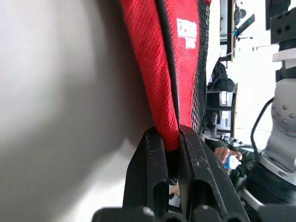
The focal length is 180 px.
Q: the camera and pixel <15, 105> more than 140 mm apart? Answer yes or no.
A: no
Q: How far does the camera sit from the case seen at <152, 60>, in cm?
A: Looks like 6.8 cm.
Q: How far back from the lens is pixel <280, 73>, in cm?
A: 19.8 cm or so.
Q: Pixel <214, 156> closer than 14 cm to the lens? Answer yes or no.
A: yes
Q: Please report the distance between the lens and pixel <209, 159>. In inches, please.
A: Somewhere near 2.6 in.
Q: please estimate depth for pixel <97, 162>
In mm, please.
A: 100 mm, roughly.
